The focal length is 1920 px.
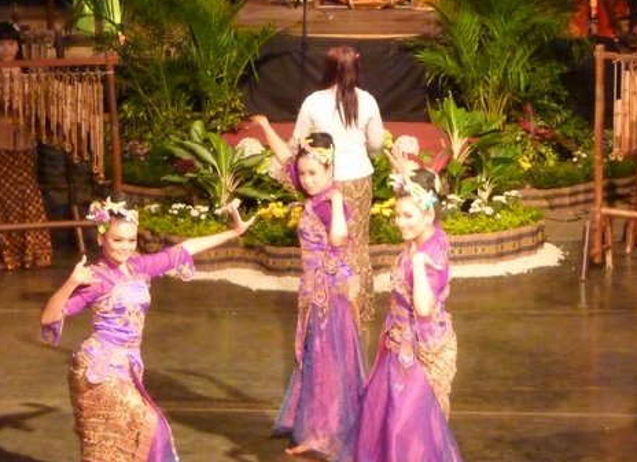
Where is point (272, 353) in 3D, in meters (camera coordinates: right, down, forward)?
(-0.26, 0.68, 10.66)

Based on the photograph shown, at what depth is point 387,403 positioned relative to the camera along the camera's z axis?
318 inches

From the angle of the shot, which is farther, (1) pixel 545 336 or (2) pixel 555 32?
(2) pixel 555 32

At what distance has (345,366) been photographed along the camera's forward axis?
347 inches

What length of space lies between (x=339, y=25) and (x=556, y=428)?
277 inches

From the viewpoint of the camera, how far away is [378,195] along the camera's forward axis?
12.8 metres

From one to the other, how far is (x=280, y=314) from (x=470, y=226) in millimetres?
1708

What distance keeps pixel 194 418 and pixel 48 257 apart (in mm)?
3391

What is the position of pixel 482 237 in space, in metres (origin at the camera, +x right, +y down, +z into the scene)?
(1.06, 0.04, 12.45)

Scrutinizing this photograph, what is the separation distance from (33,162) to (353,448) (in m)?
4.72

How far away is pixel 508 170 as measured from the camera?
1298cm

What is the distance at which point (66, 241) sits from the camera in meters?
13.2

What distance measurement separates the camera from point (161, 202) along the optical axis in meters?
13.2

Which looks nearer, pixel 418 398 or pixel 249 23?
pixel 418 398

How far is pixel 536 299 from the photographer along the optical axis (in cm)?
1176

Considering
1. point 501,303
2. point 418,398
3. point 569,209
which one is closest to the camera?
point 418,398

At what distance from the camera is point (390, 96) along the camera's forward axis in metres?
14.8

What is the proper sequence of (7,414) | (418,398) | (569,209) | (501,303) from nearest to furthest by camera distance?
(418,398), (7,414), (501,303), (569,209)

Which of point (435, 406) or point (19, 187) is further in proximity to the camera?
point (19, 187)

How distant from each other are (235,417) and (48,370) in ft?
4.25

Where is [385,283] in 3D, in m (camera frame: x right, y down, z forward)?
(0.42, 0.33, 12.13)

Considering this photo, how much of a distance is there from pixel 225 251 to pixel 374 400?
4.38 m

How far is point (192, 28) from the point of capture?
45.9ft
